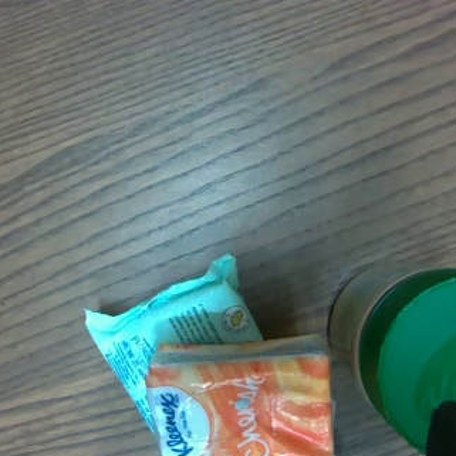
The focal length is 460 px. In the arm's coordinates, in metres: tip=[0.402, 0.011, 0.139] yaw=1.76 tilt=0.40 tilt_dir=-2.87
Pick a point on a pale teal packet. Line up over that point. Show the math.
Pale teal packet: at (196, 313)
Where the gripper would land: (220, 325)
Gap right in the image ~ -0.010 m
Gap up in the image ~ 0.006 m
Image right, in the arm's axes = (cos(yaw), sin(yaw)) = (cos(1.76), sin(1.76)) = (-0.188, 0.982)
Image up, in the arm's axes = (-sin(yaw), cos(yaw)) = (-0.982, -0.188)
Move = gap right * image right + gap up * image up = -0.010 * (-0.188, 0.982) + 0.006 * (-0.982, -0.188) = (-0.004, -0.011) m
New position = tip + move = (0.402, 0.011) + (-0.004, -0.011) = (0.398, 0.000) m
Length of the move = sqrt((-0.004)**2 + (-0.011)**2) = 0.012 m
Lined up before the move (within 0.02 m)? 0.012 < 0.02, so yes
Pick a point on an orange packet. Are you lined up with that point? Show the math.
Orange packet: at (237, 395)
Where the gripper would land: (220, 325)
Gap right in the image ~ 0.007 m
Gap up in the image ~ -0.021 m
Image right, in the arm's axes = (cos(yaw), sin(yaw)) = (cos(1.76), sin(1.76)) = (-0.188, 0.982)
Image up, in the arm's axes = (-sin(yaw), cos(yaw)) = (-0.982, -0.188)
Move = gap right * image right + gap up * image up = 0.007 * (-0.188, 0.982) + (-0.021) * (-0.982, -0.188) = (0.019, 0.011) m
New position = tip + move = (0.402, 0.011) + (0.019, 0.011) = (0.421, 0.022) m
Length of the move = sqrt(0.019**2 + 0.011**2) = 0.022 m
Lined up (within 0.02 m)? 0.022 >= 0.02, so no
